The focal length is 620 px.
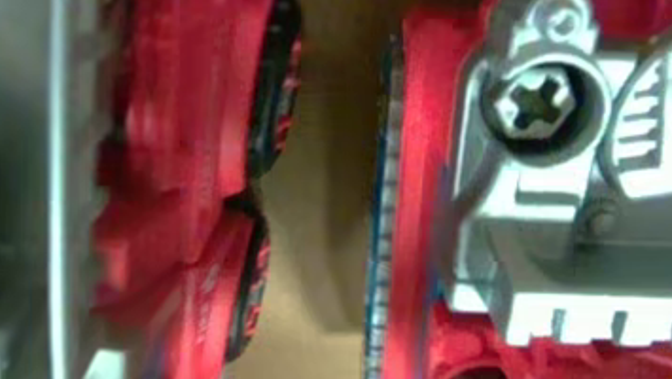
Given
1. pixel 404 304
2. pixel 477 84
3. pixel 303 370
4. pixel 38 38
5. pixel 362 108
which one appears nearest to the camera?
pixel 38 38

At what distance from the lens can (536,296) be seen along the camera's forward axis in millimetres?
67

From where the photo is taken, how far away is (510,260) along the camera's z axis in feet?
0.233

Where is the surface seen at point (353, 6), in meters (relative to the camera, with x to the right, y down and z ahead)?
(0.003, -0.035, 0.122)

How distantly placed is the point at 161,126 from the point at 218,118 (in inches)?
0.44

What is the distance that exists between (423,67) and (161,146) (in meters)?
0.039

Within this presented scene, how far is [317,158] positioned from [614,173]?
71mm

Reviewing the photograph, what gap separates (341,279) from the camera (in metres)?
0.145

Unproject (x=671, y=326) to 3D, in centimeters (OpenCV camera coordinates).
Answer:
(3.8, 1.6, 7.2)

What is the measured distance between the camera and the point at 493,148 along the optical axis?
0.074m

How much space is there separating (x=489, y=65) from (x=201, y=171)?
1.67 inches

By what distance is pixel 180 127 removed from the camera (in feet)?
0.275

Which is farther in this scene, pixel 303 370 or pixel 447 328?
pixel 303 370

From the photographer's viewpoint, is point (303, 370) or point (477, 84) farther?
point (303, 370)

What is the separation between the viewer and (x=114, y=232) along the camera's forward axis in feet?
0.243

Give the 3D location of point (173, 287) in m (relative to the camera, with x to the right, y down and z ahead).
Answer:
(-0.024, 0.014, 0.088)

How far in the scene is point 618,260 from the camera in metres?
0.075

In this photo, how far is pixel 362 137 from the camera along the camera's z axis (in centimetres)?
13.1

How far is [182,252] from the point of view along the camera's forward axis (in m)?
0.091

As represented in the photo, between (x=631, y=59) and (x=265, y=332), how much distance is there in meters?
0.108

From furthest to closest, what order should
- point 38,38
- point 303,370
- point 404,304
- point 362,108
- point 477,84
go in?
point 303,370 > point 362,108 > point 404,304 > point 477,84 > point 38,38
